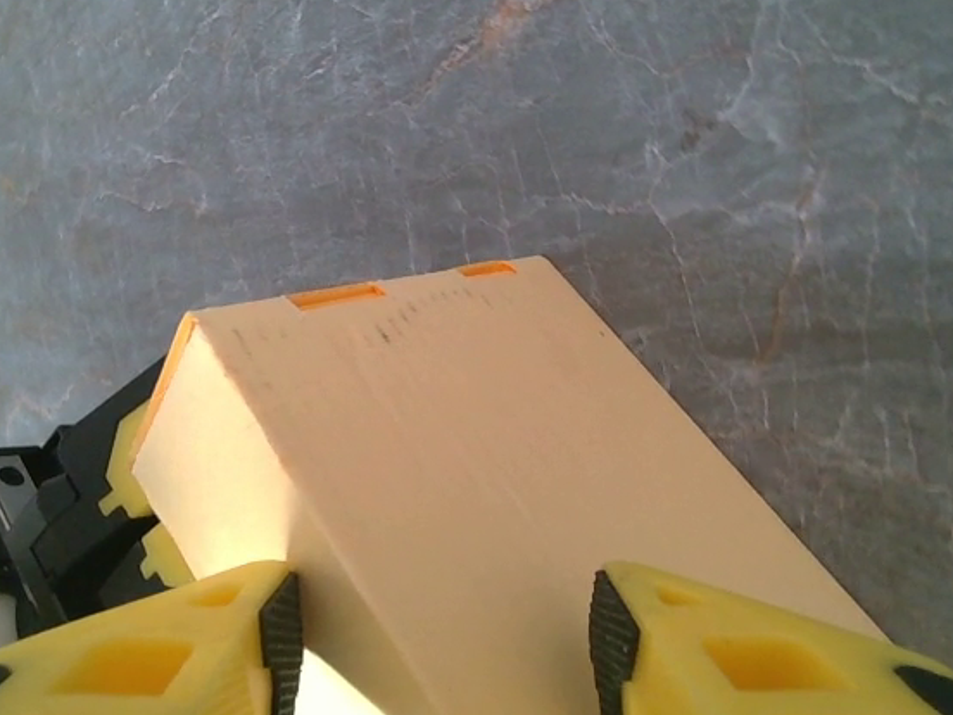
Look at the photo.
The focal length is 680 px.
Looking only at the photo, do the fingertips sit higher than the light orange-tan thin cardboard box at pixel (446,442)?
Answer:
no
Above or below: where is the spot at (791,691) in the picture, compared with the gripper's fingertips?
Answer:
below
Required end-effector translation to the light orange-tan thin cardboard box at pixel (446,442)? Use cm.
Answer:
0.1 to the left, then 1.0 up, then 2.2 forward
